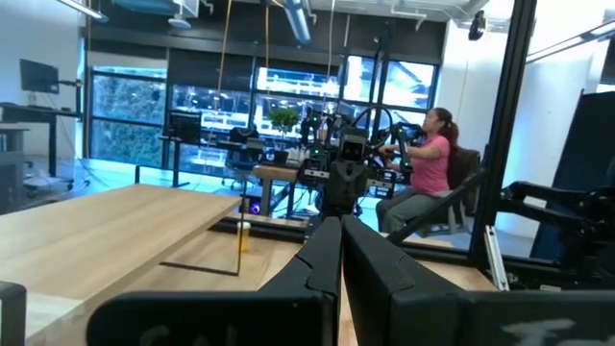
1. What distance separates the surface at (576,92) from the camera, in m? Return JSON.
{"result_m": 3.01}
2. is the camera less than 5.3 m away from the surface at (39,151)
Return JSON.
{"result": true}
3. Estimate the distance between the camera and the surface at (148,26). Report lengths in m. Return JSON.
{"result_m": 4.24}
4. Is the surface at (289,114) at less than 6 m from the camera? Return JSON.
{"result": true}
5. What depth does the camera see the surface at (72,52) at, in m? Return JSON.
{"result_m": 3.93}
